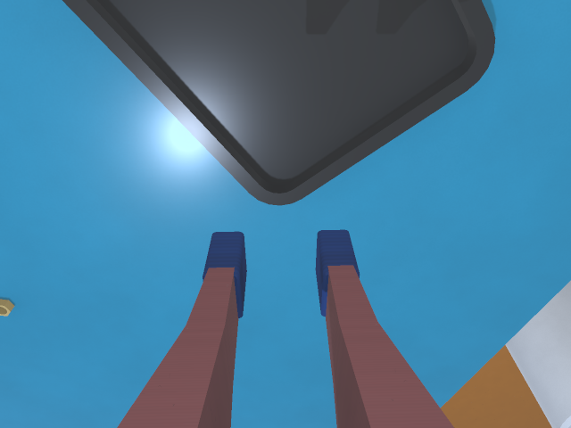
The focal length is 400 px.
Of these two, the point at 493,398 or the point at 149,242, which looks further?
the point at 493,398

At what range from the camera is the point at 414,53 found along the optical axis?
17.0 centimetres

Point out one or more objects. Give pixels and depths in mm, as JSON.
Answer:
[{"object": "nut", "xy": [5, 307], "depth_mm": 249}]

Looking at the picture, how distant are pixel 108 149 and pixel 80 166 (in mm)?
19

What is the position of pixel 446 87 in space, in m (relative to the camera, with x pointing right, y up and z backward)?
(0.068, 0.054, -0.170)

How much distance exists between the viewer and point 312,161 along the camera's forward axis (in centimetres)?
19.8

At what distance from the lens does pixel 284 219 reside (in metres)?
0.221

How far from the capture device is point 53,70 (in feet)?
0.574

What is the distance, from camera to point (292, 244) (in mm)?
231

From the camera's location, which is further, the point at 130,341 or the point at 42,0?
the point at 130,341

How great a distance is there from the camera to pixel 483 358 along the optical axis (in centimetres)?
29.2

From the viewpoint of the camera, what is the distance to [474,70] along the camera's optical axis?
0.166 meters

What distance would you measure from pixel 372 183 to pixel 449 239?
0.062 m

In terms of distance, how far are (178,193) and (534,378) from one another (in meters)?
0.340

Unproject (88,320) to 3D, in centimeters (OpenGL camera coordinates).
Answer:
(-13.0, -7.1, -26.4)

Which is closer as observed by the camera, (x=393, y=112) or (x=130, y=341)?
(x=393, y=112)

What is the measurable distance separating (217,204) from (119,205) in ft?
0.172

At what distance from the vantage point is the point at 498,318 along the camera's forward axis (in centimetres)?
26.8
